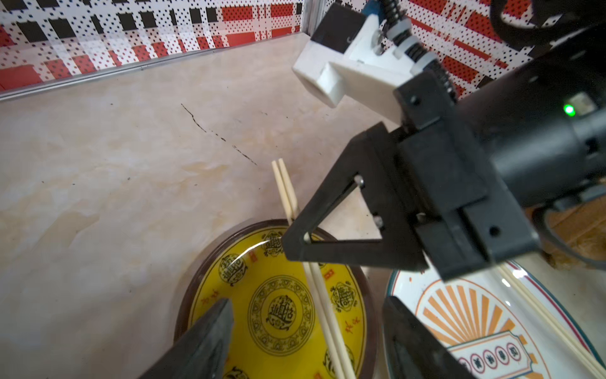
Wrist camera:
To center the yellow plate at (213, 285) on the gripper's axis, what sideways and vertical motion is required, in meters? 0.075 meters to the left / 0.057 meters down
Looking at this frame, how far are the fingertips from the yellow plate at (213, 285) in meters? 0.111 meters
